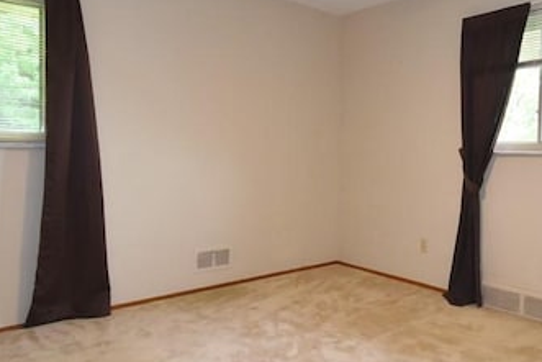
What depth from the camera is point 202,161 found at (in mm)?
4201

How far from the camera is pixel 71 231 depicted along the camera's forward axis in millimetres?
3572

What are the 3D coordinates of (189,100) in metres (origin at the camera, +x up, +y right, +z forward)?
(0.67, -0.64, 4.09)

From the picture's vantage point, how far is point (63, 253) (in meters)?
3.52

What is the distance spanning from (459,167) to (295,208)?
5.41 feet

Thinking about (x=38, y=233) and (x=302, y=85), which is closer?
(x=38, y=233)

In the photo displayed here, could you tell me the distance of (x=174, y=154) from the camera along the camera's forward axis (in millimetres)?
4051

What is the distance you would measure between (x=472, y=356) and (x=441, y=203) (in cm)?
154

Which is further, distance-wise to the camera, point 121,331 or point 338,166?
point 338,166

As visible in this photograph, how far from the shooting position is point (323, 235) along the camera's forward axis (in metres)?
5.02

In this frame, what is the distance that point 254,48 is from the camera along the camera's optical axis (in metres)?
4.41

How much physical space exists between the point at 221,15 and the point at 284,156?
1391 millimetres

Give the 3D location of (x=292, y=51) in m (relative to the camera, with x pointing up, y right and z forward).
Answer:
(1.26, 0.22, 4.66)

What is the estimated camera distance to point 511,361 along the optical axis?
8.78ft

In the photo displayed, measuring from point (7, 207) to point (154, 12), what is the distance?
5.64ft

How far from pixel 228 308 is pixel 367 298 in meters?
1.09

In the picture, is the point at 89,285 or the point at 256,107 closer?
the point at 89,285

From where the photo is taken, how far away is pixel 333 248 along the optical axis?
5106 millimetres

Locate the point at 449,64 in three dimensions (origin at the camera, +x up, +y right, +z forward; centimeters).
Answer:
(98, 150, 390)

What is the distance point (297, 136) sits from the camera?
188 inches

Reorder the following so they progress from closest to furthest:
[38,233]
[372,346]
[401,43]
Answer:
[372,346] → [38,233] → [401,43]

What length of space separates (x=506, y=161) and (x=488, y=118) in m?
0.35

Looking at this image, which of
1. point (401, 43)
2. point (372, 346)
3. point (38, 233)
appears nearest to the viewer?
point (372, 346)
